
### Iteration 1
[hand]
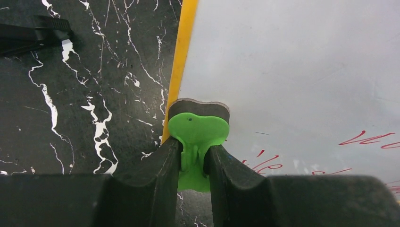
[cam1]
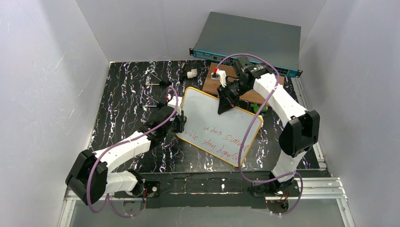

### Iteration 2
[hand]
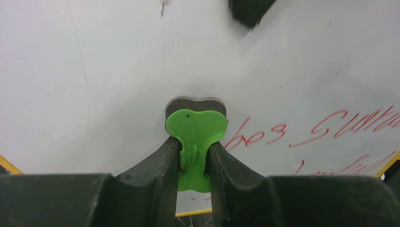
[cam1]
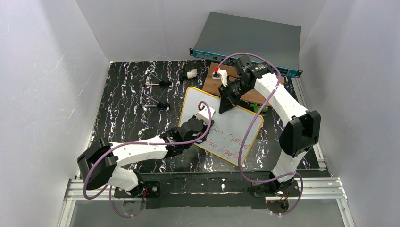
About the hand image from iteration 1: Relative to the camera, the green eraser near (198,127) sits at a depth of 11.6 centimetres.
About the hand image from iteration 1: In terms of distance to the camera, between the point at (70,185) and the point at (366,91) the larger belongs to the point at (366,91).
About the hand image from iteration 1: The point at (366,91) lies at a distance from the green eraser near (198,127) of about 9.6 centimetres.
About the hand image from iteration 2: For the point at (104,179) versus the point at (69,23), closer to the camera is the point at (104,179).
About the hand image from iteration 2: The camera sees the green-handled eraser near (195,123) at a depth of 11.7 centimetres.
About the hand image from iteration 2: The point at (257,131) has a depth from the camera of 15.5 centimetres.
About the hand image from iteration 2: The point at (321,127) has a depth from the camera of 16.0 centimetres.
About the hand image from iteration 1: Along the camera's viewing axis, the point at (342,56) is 9.8 centimetres out.
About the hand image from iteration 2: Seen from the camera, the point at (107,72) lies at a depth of 11.3 centimetres.
